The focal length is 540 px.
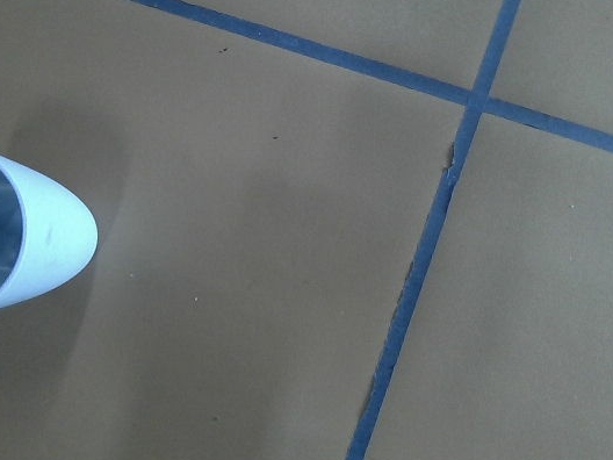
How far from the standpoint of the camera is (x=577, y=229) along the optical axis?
32.4 centimetres

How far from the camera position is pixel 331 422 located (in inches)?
12.72

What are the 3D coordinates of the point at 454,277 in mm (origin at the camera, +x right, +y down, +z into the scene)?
(88, 28, 325)

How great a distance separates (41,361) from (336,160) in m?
0.22

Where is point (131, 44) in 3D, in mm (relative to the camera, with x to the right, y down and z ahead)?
(-111, -117, 334)

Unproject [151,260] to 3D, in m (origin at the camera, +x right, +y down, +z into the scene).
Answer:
(-0.096, 0.019, 0.329)

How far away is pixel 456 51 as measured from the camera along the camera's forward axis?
32.9cm

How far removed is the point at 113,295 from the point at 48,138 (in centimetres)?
10.8

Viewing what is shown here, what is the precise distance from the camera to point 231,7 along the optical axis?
333 millimetres

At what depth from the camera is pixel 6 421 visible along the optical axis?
32.8 centimetres

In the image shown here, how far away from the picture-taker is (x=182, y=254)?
12.95 inches

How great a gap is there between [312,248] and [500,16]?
18.1 cm

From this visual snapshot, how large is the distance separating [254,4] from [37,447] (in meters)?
0.31

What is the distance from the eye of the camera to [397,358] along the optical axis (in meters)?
0.32

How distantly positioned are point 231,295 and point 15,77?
0.649 ft

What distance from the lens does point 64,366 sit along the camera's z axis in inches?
12.94

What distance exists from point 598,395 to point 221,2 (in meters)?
0.33

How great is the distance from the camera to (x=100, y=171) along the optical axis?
0.33 metres
